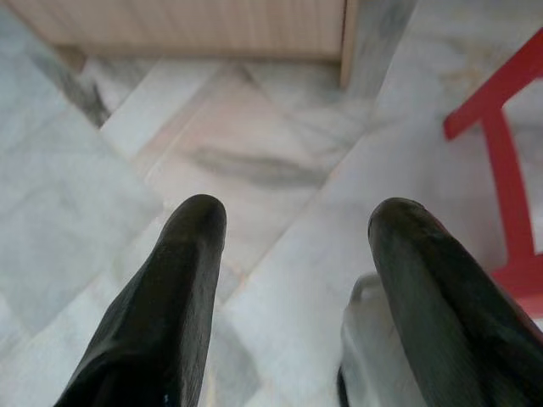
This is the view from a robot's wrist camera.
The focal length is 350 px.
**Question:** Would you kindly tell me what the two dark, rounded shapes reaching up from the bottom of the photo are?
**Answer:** They are the fingers of the gripper.

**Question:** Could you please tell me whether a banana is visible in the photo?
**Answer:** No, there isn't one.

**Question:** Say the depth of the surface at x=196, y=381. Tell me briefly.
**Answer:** 7.2 cm from the camera.

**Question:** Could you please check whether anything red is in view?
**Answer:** Yes, there is.

